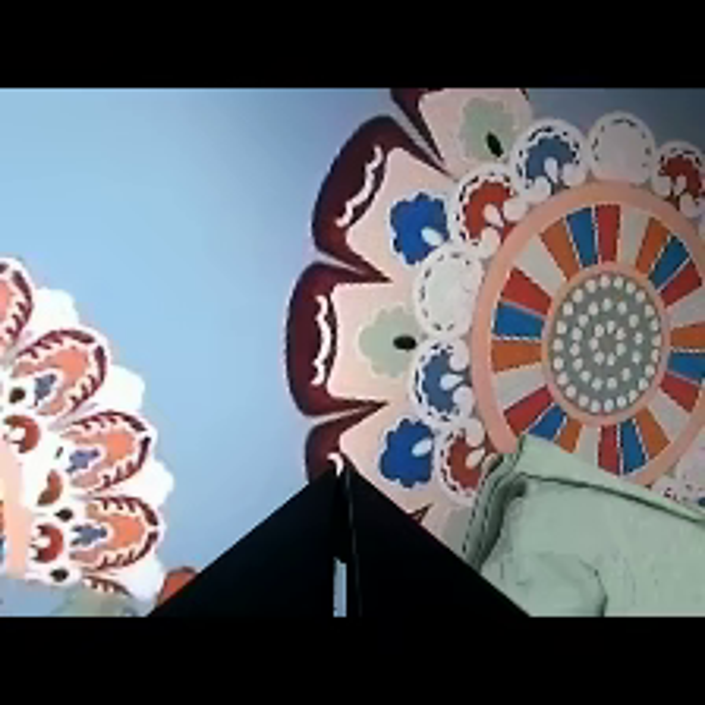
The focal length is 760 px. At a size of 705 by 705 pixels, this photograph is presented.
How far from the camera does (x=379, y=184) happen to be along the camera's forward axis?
0.45 metres

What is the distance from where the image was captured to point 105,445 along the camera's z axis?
402 mm

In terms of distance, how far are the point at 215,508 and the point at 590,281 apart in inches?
11.27

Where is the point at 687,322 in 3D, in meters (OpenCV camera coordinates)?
(0.256, -0.031, 0.540)

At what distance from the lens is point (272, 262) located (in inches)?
16.82

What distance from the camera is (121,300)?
399mm

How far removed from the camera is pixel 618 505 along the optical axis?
1.655 ft

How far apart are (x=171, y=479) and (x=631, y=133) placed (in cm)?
37.5

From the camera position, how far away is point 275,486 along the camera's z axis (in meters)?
0.44

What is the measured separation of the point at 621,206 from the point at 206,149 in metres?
0.28

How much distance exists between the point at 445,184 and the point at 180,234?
0.542 ft

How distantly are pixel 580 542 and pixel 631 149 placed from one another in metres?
0.27

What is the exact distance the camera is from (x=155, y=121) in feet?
1.31

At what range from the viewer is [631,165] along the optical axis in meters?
0.51

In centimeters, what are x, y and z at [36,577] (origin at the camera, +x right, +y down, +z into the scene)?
(-15.3, 11.1, 39.4)

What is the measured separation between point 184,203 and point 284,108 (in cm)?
7.9

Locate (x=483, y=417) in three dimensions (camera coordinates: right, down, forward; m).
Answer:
(0.098, 0.033, 0.483)

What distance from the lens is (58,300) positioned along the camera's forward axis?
0.39 meters
